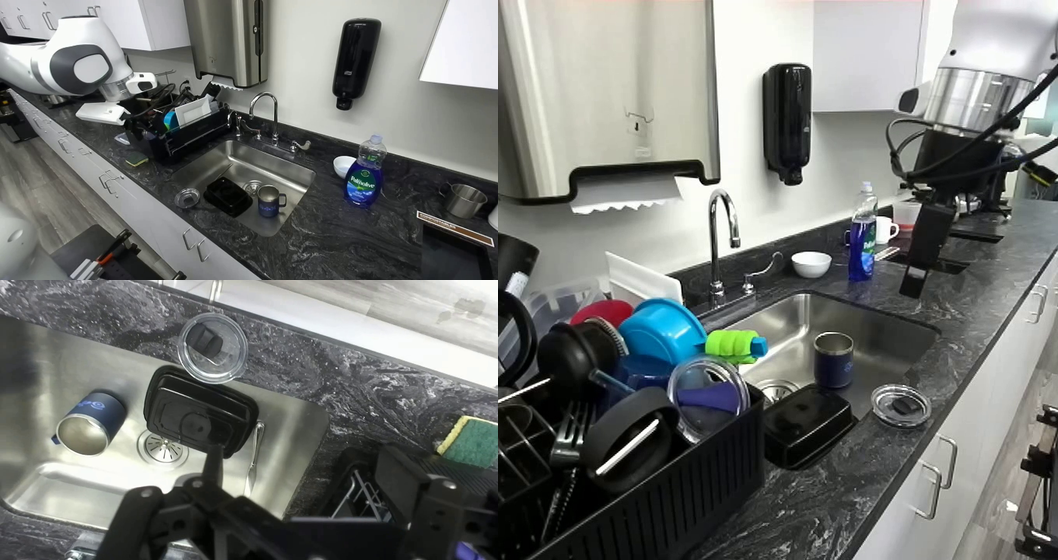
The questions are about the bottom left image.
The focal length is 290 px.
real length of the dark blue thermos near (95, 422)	12.8 cm
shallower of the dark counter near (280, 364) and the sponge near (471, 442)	The dark counter
